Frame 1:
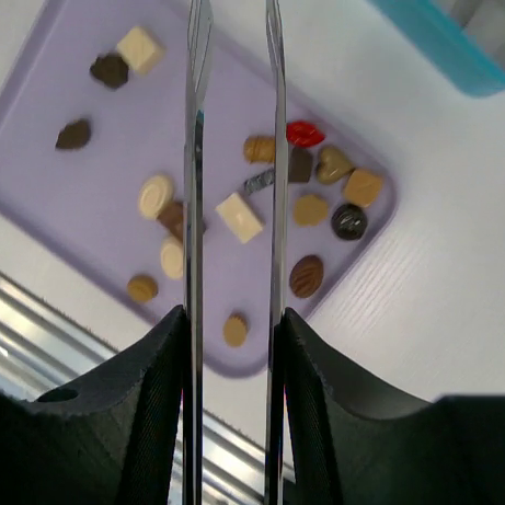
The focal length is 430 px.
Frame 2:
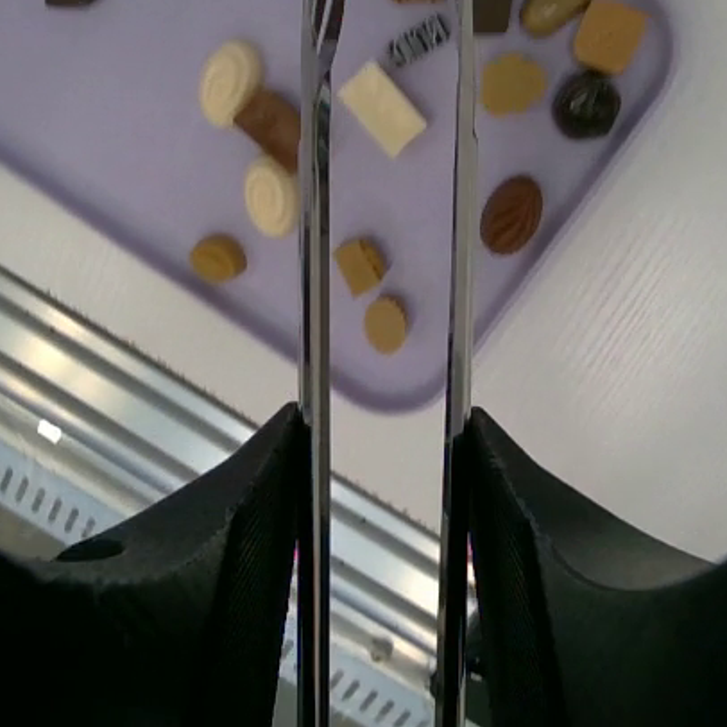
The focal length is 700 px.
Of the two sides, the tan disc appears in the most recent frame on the left.
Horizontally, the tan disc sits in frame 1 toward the left.
